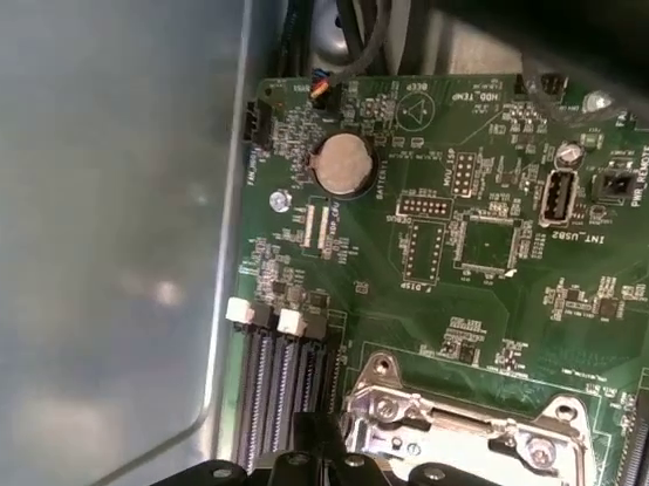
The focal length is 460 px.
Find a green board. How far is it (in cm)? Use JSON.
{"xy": [439, 260], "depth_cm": 14.8}
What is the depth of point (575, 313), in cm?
13.2
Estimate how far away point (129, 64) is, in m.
0.12
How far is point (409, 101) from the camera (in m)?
0.15
